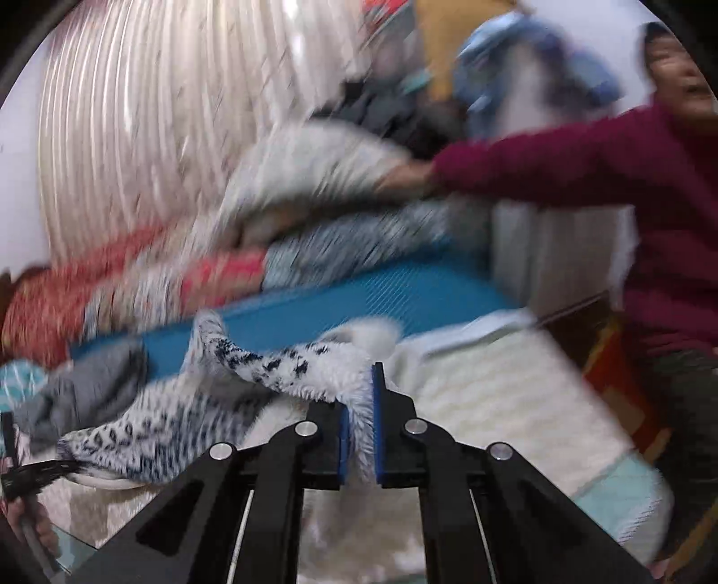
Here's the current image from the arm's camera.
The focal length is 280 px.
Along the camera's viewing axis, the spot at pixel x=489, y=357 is 35.7 cm out.
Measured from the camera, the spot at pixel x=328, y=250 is 58.6 cm away.
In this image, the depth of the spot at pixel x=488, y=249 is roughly 63.6 cm.
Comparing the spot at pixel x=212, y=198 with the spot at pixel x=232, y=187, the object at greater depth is the spot at pixel x=212, y=198.
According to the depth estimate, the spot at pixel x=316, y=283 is 59.3 cm from the camera.
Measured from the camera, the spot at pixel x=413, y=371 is 36.1 cm away.
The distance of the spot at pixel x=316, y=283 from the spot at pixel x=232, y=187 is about 33.5 cm.
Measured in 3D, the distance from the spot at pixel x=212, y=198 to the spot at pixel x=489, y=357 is 126.9 cm.
